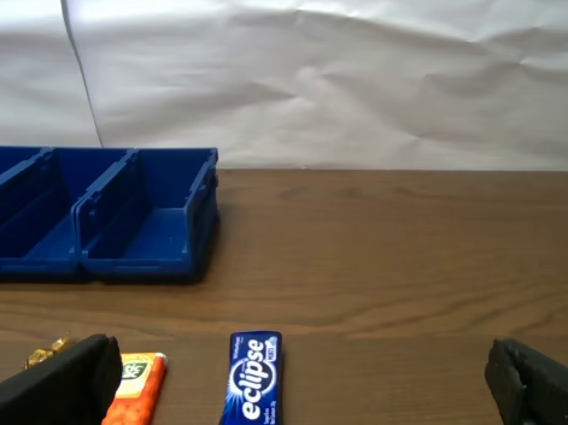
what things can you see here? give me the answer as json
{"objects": ["blue bins", "blue eclipse pack", "orange pack", "shiny gold object", "wooden table", "white backdrop", "black gripper fingers"]}
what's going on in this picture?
a gripper's black fingers are over a wooden table with a few small items near the front and open blue bins at the back left, against a white backdrop.
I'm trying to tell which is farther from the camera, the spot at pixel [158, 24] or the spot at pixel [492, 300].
The spot at pixel [158, 24]
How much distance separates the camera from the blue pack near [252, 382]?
10.3in
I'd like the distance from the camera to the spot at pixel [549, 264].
15.8in
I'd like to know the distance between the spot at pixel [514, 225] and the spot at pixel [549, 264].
3.1in
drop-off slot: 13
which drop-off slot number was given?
slot 13
